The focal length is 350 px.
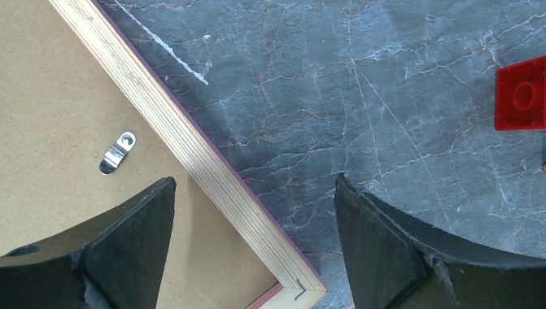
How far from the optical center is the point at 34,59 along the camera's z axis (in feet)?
0.549

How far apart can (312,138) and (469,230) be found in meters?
0.093

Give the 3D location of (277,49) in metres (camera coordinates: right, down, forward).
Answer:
(0.002, -0.054, 0.177)

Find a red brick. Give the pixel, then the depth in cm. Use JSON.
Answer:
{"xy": [545, 91], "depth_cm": 15.1}

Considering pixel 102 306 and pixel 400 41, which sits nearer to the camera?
pixel 102 306

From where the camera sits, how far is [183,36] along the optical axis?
0.175 meters

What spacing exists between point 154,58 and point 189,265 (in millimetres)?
105

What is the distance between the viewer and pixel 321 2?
178mm

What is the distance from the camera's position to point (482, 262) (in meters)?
0.063

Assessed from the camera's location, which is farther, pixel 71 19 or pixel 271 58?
pixel 271 58

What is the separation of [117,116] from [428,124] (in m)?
0.156

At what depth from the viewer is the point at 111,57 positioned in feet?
0.487

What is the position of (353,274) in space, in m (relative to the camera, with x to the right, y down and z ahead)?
(0.027, 0.041, 0.121)

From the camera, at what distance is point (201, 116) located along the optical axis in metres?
0.177

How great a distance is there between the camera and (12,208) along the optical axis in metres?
0.168

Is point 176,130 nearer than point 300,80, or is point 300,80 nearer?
point 176,130

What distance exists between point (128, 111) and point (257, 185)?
7.4 centimetres

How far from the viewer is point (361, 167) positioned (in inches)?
7.13
